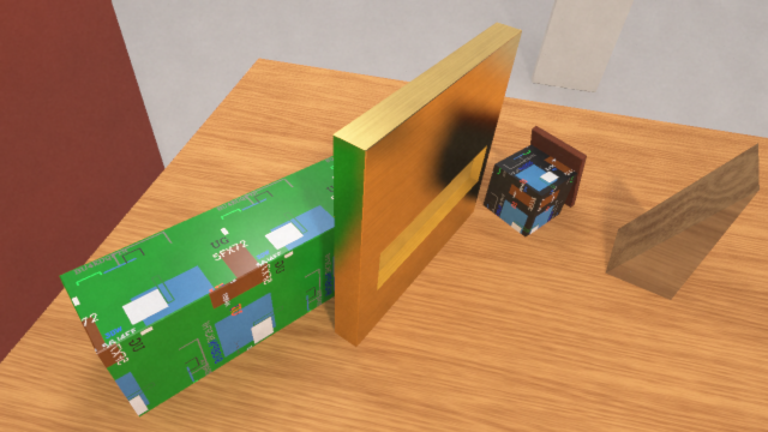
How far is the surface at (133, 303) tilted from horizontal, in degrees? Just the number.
0
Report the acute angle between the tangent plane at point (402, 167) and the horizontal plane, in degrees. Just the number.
90
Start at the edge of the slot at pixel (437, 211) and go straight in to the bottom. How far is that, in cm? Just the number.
1
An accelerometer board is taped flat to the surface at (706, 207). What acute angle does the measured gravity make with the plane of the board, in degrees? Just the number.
24
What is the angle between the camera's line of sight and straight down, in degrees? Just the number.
46
